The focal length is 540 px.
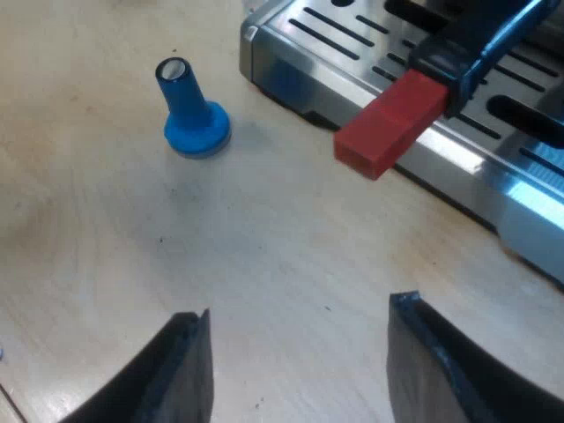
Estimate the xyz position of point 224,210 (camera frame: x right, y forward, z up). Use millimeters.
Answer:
(-48, 393, 8)

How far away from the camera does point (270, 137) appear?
0.421 metres

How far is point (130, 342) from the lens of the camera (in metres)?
0.351

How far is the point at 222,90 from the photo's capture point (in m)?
0.453

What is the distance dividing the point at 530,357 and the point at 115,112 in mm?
362

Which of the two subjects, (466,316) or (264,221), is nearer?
(466,316)

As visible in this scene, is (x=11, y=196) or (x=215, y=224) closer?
(x=215, y=224)

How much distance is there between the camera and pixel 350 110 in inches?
14.42

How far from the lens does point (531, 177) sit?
0.309 metres

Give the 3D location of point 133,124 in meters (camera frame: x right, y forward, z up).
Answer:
(-0.129, 0.446, 0.080)

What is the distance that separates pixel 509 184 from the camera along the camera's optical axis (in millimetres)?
311

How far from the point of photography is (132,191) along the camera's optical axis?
0.412 m

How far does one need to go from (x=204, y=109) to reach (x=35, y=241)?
158 mm

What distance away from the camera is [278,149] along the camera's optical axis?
16.31 inches

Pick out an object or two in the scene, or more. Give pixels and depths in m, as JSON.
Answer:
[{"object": "blue tamper", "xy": [189, 110], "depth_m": 0.392}]

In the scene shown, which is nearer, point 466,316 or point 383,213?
point 466,316

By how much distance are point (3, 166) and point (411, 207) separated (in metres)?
0.327

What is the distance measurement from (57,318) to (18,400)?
0.182 ft
